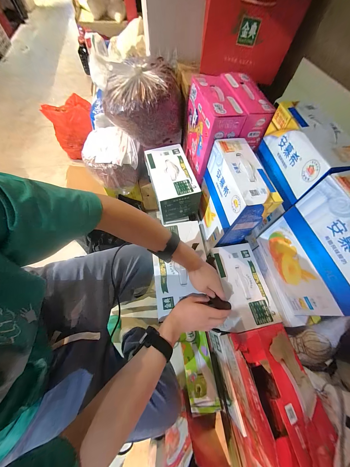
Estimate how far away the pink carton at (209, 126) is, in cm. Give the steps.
Edges: (210, 75), (200, 184)
True size ≈ 42.2 cm
Size in pixels = √((210 - 200)² + (184 - 75)²) = 109 px
Focal length ≈ 160 px
Distance from the camera = focal length × true size / size in pixels = 160 × 42.2 / 109 = 61.9 cm
